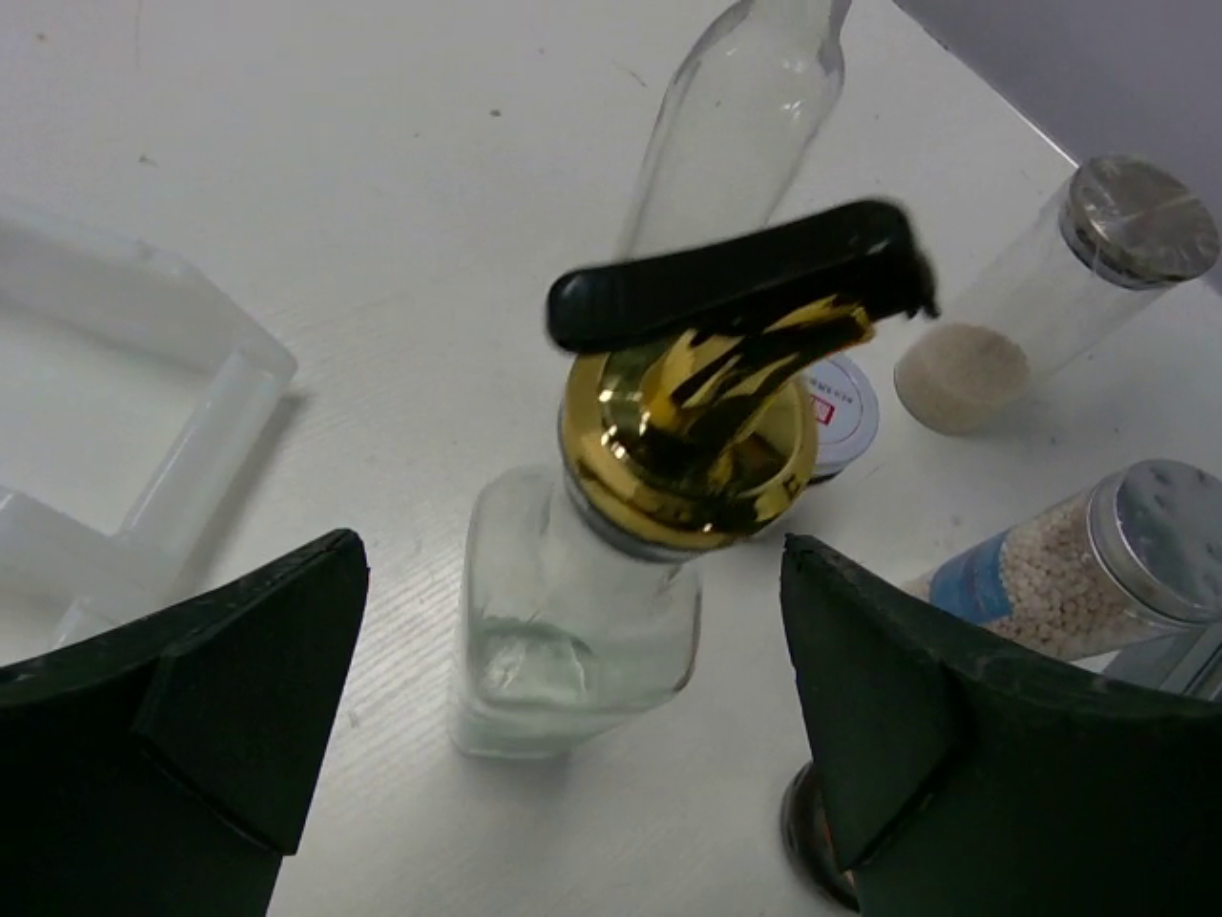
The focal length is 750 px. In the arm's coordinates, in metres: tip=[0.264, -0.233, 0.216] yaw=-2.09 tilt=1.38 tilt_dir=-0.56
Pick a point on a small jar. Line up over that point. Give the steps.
Small jar: pixel (1114, 568)
Where the gripper would land: (569, 550)
Gap right in the picture ~ 0.199 m
Gap up in the picture ~ 0.034 m (as if seen from straight overhead; perspective puts the point's pixel below the landing spot)
Picture right, in the arm's axes = (cos(yaw), sin(yaw)) = (cos(-2.09), sin(-2.09)) = (-0.496, -0.868)
Picture up, in the arm's axes = (-sin(yaw), cos(yaw)) = (0.868, -0.496)
Move = gap right * picture right + gap up * picture up = 0.199 * (-0.496, -0.868) + 0.034 * (0.868, -0.496) = (-0.069, -0.190) m
Target = tip + move = (0.264, -0.233) + (-0.069, -0.190) = (0.195, -0.423) m
Distance to move = sqrt((-0.069)**2 + (-0.190)**2) = 0.202 m
Lined up before the move (within 0.02 m)? 0.202 >= 0.02, so no
